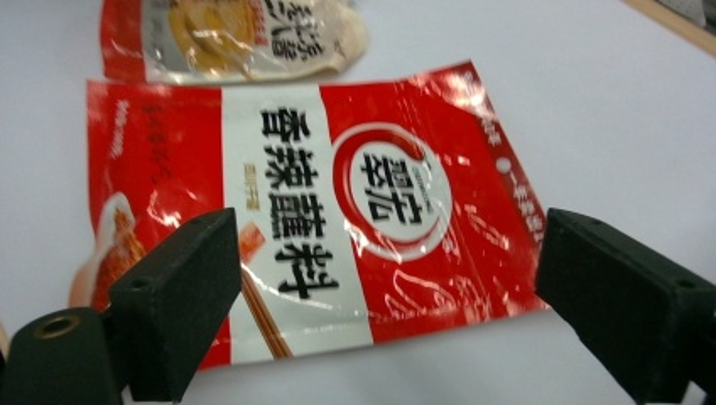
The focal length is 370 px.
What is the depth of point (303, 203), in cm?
18.2
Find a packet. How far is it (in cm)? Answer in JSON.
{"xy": [367, 172], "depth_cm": 19.9}
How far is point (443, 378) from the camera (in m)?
0.16
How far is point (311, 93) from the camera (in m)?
0.23
